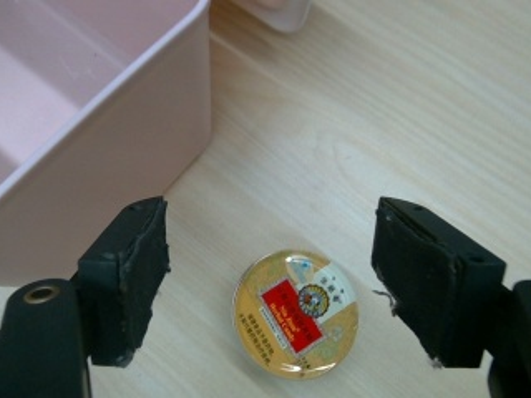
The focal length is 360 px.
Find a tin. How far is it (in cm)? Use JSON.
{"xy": [294, 314], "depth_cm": 19.8}
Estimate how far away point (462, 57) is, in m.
0.278
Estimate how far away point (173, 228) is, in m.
0.233
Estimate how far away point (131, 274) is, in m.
0.071
